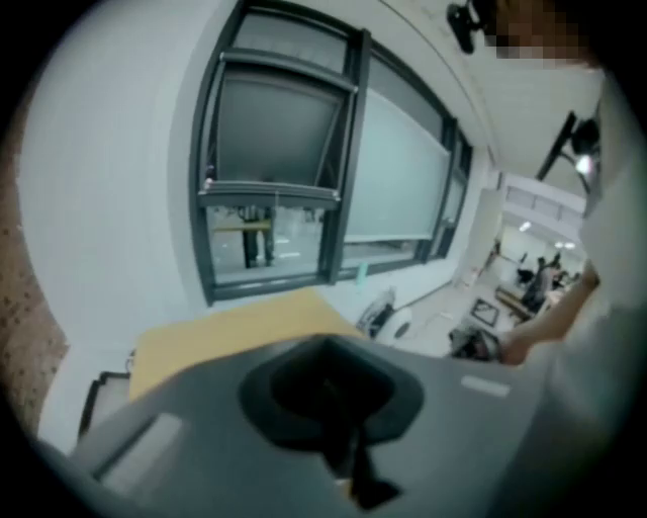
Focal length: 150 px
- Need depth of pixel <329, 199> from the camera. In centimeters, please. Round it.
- Approx. 95 cm.
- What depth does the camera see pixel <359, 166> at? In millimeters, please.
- Approx. 997 mm.
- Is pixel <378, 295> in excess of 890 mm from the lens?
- Yep.
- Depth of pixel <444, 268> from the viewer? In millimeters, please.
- Approx. 1890 mm.
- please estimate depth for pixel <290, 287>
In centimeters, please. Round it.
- Approx. 116 cm.
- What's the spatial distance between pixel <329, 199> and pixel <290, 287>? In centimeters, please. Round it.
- Approx. 71 cm.
